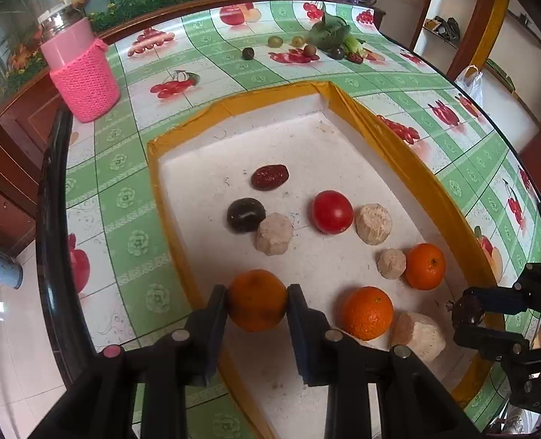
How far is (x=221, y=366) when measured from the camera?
0.094 meters

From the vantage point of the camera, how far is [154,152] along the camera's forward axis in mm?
167

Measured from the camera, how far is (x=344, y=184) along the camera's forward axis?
0.193 meters

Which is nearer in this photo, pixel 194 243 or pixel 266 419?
pixel 266 419

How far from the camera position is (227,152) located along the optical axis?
0.200 meters

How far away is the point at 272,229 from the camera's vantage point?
0.152 meters

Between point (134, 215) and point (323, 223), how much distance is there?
150 millimetres

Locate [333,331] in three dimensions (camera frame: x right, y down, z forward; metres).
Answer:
(0.025, 0.042, 0.079)

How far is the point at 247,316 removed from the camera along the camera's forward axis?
10.1 cm

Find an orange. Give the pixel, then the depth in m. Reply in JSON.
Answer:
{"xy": [257, 300], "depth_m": 0.102}

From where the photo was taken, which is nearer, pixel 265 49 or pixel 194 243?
pixel 194 243

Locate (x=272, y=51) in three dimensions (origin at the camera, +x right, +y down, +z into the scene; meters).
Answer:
(0.009, -0.285, 0.318)

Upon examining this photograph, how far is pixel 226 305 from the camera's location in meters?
0.106

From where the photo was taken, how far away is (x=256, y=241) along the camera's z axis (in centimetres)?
15.6

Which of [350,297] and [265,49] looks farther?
[265,49]

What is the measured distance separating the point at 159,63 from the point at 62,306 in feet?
1.248

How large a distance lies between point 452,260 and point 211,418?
0.218 metres

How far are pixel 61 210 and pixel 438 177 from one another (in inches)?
16.07
